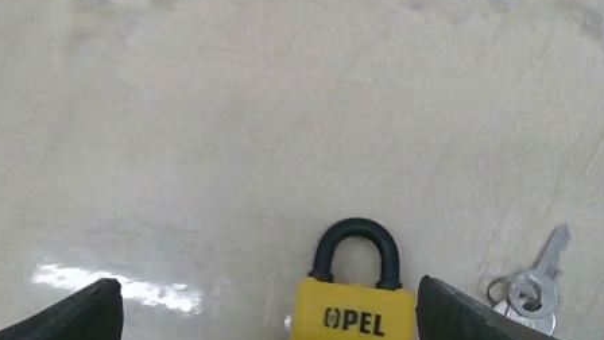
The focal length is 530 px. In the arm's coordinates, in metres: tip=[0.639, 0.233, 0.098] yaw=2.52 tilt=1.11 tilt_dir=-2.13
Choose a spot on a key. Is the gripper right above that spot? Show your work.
Key: pixel (537, 279)
Going straight down, the gripper lands at: (292, 309)
Offset right in the image ≈ 0.097 m
Offset up in the image ≈ 0.010 m
Image right, in the arm's axes = (cos(yaw), sin(yaw)) = (cos(2.52), sin(2.52)) = (-0.813, 0.582)
Image up, in the arm's axes = (-sin(yaw), cos(yaw)) = (-0.582, -0.813)
Move = offset right × image right + offset up × image up = 0.097 × (-0.813, 0.582) + 0.010 × (-0.582, -0.813) = (-0.085, 0.048) m
Target = tip + move = (0.639, 0.233) + (-0.085, 0.048) = (0.554, 0.281) m
Distance to move = √((-0.085)² + 0.048²) = 0.098 m
Lined up (within 0.02 m)? 0.098 ≥ 0.02, so no
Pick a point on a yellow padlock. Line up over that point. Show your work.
Yellow padlock: pixel (351, 329)
Going straight down, the gripper lands at: (292, 309)
Offset right in the image ≈ 0.023 m
Offset up in the image ≈ -0.010 m
Image right, in the arm's axes = (cos(yaw), sin(yaw)) = (cos(2.52), sin(2.52)) = (-0.813, 0.582)
Image up, in the arm's axes = (-sin(yaw), cos(yaw)) = (-0.582, -0.813)
Move = offset right × image right + offset up × image up = 0.023 × (-0.813, 0.582) + (-0.010) × (-0.582, -0.813) = (-0.013, 0.022) m
Target = tip + move = (0.639, 0.233) + (-0.013, 0.022) = (0.626, 0.255) m
Distance to move = √((-0.013)² + 0.022²) = 0.026 m
Lined up already (within 0.02 m)? 0.026 ≥ 0.02, so no
